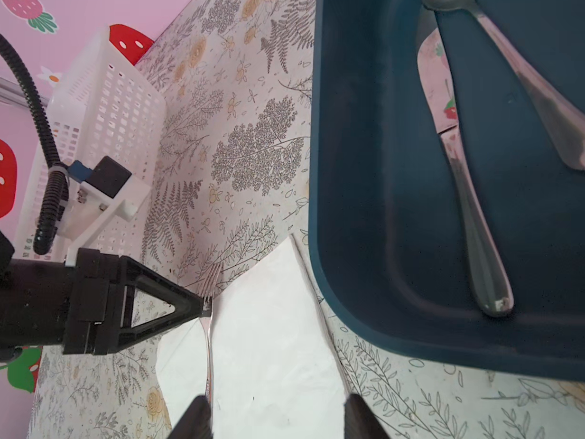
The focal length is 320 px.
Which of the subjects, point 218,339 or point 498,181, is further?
point 218,339

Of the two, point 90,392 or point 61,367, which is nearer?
point 90,392

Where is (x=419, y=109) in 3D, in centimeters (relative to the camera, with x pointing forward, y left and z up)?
(20.7, -7.9, 6.4)

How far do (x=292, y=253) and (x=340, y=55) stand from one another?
132 millimetres

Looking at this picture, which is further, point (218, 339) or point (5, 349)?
point (218, 339)

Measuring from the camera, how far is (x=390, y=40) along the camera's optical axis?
231 mm

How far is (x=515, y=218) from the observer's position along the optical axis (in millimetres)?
161

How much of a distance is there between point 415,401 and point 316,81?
173 mm

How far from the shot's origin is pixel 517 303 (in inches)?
5.98

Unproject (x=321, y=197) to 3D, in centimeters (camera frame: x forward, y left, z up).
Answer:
(16.4, -1.5, 1.0)

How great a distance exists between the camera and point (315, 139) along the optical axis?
17.2 centimetres

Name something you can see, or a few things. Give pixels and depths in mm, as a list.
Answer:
- tray (344, 202): 178 mm

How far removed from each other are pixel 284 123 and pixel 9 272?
230 millimetres

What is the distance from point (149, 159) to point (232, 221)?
0.200m

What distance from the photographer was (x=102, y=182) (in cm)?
25.3

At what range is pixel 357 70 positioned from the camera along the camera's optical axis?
0.687 feet

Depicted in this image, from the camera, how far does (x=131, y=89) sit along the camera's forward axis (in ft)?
1.324

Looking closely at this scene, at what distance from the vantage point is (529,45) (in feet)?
0.579
